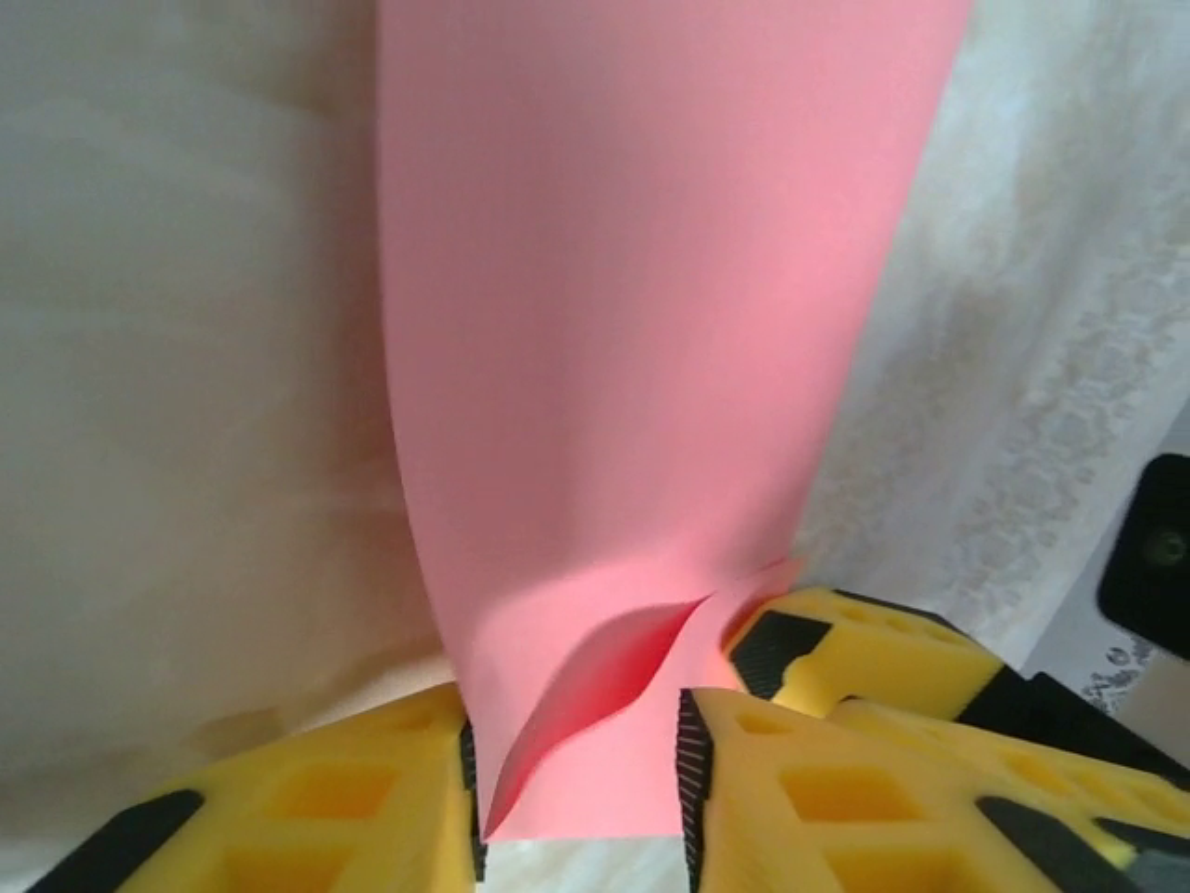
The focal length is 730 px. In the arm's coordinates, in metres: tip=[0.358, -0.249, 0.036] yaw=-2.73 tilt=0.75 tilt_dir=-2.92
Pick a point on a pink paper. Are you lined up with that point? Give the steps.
Pink paper: pixel (642, 196)
Going straight down, the gripper lands at: (505, 641)
Error right in the picture ~ 0.024 m
Error up in the picture ~ 0.057 m
Picture right, in the arm's axes = (cos(yaw), sin(yaw)) = (cos(-2.73), sin(-2.73)) = (-0.916, -0.400)
Picture up, in the arm's axes = (-sin(yaw), cos(yaw)) = (0.400, -0.916)
Move = error right * picture right + error up * picture up = 0.024 * (-0.916, -0.400) + 0.057 * (0.400, -0.916) = (0.001, -0.062) m
Goal = tip + move = (0.358, -0.249) + (0.001, -0.062) = (0.359, -0.311) m
Length of the move = sqrt(0.001**2 + (-0.062)**2) = 0.062 m
Lined up (within 0.02 m)? 0.062 >= 0.02, so no
